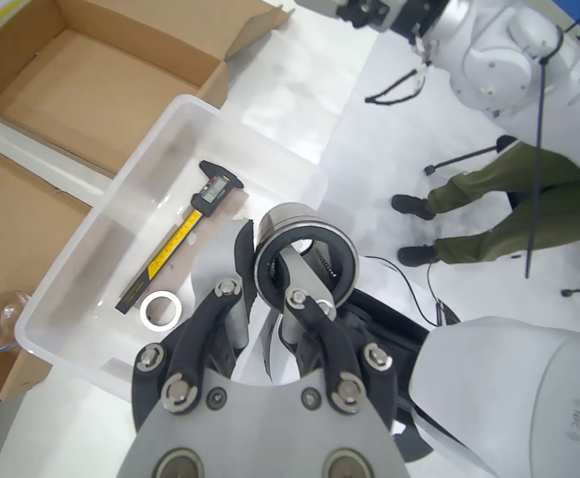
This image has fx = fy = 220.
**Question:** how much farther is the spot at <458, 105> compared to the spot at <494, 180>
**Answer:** Roughly 80.7cm

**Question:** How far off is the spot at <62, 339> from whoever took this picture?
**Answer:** Roughly 18.5cm

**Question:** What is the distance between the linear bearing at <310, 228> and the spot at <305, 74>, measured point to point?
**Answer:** Roughly 42.6cm

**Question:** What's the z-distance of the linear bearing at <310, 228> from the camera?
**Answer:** Roughly 11.8cm

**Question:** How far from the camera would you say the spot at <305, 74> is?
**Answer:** Roughly 41.5cm

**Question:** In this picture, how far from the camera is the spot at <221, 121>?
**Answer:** Roughly 25.1cm

